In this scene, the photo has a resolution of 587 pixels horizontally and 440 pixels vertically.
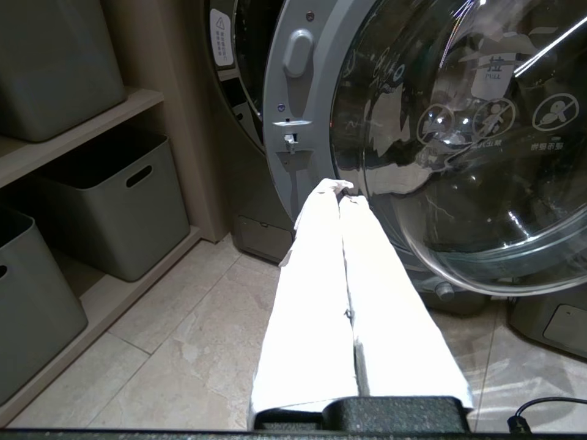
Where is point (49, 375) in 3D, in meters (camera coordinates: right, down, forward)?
(-0.544, 0.346, 0.880)

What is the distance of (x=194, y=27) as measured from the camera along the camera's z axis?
87.5 centimetres

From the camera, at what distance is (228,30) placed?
0.78m

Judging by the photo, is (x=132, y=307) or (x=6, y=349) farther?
(x=132, y=307)

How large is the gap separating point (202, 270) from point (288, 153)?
0.73m

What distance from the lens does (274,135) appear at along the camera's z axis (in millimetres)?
455

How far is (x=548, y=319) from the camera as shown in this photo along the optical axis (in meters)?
0.80

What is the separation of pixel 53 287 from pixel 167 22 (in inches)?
24.19

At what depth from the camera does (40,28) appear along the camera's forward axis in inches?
28.33

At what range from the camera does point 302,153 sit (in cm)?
46.5

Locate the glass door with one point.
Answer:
(490, 153)

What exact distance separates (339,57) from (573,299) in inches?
26.55

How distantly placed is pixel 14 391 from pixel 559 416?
1097mm

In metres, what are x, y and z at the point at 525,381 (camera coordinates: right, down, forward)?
(0.476, 0.332, 0.802)

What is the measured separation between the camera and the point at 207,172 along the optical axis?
1.08 meters

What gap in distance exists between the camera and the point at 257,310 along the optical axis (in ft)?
3.29

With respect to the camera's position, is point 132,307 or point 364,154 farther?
point 132,307
